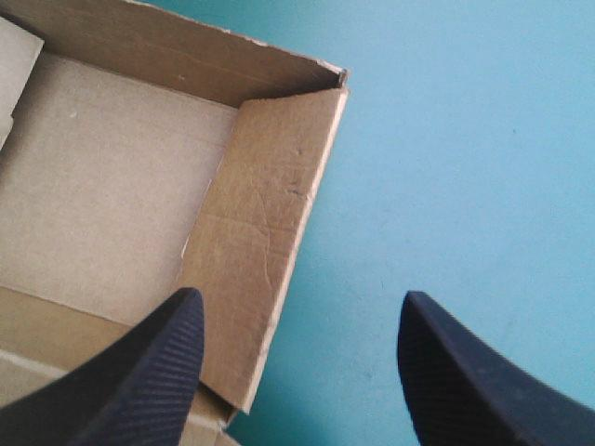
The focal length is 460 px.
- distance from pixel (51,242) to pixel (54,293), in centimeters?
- 3.6 centimeters
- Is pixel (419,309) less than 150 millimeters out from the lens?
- yes
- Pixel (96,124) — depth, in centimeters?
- 34.1 centimeters
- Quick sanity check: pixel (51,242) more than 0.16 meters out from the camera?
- yes
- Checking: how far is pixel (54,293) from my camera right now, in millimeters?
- 323 millimeters
